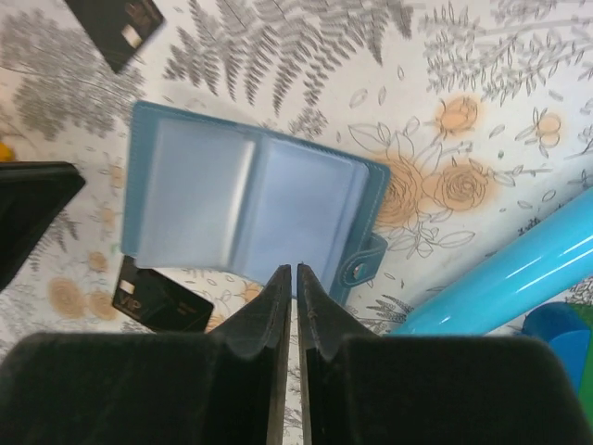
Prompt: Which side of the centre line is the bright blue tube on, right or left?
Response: Right.

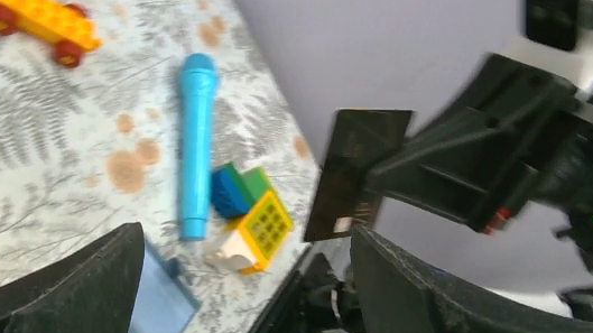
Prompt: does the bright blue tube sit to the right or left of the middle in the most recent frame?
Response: Left.

